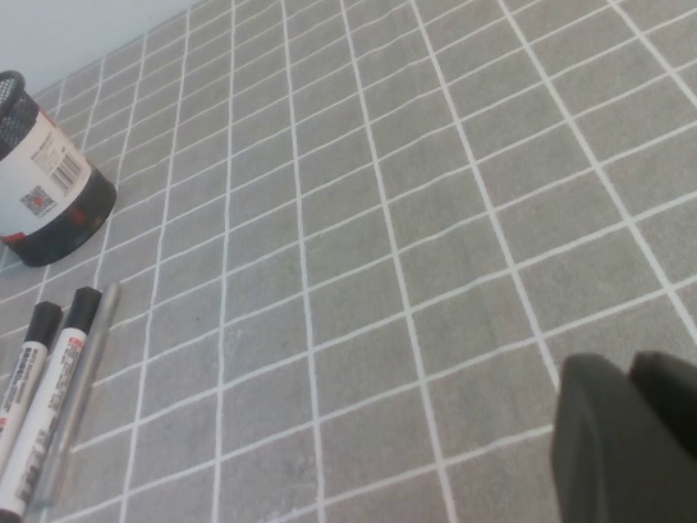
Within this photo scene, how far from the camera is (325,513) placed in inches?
11.40

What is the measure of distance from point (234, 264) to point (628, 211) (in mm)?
207

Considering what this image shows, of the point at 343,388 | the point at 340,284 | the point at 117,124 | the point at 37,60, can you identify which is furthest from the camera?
the point at 37,60

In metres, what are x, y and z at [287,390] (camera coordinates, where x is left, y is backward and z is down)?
(0.027, -0.341, 0.057)

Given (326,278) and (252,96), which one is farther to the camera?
(252,96)

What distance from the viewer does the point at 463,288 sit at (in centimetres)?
33.2

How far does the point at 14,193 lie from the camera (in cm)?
48.6

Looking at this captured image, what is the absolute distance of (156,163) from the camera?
1.829ft

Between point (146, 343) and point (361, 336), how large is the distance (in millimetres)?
135

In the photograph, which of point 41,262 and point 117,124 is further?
point 117,124

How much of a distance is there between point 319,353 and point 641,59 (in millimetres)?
206

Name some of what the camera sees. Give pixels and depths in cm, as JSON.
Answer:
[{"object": "holder", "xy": [17, 175], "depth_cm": 48.1}]

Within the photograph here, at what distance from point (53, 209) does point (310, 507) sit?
300 millimetres

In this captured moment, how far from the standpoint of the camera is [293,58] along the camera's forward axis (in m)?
0.563

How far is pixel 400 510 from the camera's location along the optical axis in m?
0.275

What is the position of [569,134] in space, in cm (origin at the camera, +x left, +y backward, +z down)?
(-10.2, -36.6, -5.9)

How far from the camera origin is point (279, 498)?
0.999ft

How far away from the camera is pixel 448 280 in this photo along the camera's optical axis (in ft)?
1.116
